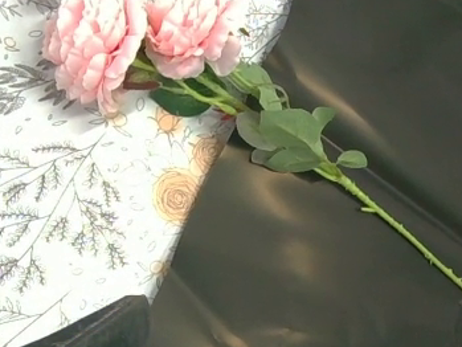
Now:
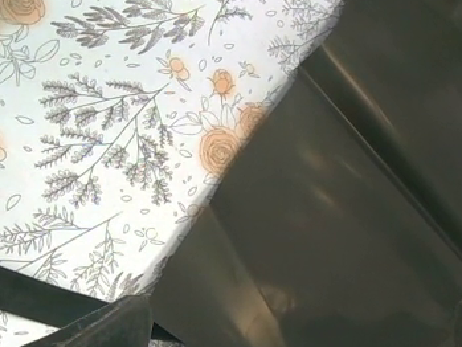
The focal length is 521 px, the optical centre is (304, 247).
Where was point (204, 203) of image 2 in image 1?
[168, 256]
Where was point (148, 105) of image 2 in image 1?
[85, 163]
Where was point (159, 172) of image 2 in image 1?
[110, 234]
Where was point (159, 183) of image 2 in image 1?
[112, 246]
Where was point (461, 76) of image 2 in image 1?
[441, 49]
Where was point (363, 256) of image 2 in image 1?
[358, 273]
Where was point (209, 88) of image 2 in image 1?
[153, 128]
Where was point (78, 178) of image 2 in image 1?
[18, 261]
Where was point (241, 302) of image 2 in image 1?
out of view
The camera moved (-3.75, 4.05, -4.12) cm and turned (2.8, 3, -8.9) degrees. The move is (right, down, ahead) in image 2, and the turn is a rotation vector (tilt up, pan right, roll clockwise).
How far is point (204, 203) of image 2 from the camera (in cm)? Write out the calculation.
Same point in image 1: (168, 256)
Lens distortion: small
Without the rotation = (168, 256) rotated by (-2.8, -3, 8.9) degrees = (137, 258)
Shift in x = 137 - 204 = -67 px
Pixels from centre = 137 - 304 = -167 px
Depth = (focal length · move right - pixels from centre · move ahead) / shift = (521 · (-3.75) - (-167) · (-4.12)) / (-67) = (-1953.75 - 688.04) / (-67) = -2641.79 / (-67) = 39.4 cm
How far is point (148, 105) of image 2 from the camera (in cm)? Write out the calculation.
Same point in image 1: (85, 163)
Lens distortion: small
Without the rotation = (85, 163) rotated by (-2.8, -3, 8.9) degrees = (68, 152)
Shift in x = 68 - 148 = -80 px
Pixels from centre = 68 - 304 = -236 px
Depth = (focal length · move right - pixels from centre · move ahead) / shift = (521 · (-3.75) - (-236) · (-4.12)) / (-80) = (-1953.75 - 972.32) / (-80) = -2926.07 / (-80) = 36.6 cm
